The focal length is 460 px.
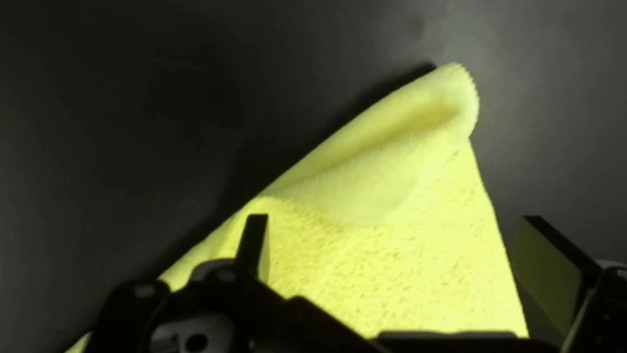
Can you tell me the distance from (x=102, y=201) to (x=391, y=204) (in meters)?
0.127

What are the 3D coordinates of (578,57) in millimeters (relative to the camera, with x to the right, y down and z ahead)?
(130, -59, 227)

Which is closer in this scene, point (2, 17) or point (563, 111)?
point (2, 17)

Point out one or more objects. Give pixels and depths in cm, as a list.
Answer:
- towel (393, 270): 22.9 cm

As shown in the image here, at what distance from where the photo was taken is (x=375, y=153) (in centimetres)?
19.8

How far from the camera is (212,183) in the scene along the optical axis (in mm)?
203

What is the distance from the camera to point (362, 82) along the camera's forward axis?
20.5 cm

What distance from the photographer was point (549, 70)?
0.738ft

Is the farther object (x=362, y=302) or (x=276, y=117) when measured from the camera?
(x=362, y=302)

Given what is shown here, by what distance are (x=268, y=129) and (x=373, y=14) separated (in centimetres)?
6.8

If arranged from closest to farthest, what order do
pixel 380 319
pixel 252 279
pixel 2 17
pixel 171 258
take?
pixel 252 279 → pixel 2 17 → pixel 171 258 → pixel 380 319

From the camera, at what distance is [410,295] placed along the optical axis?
234 millimetres

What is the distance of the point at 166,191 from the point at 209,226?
0.97 inches

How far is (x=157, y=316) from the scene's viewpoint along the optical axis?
100 millimetres

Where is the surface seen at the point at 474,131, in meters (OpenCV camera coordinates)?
(0.079, -0.022, 0.225)

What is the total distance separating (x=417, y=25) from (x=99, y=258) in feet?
0.573

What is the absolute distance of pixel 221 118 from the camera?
19.5 cm

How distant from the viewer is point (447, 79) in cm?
19.9
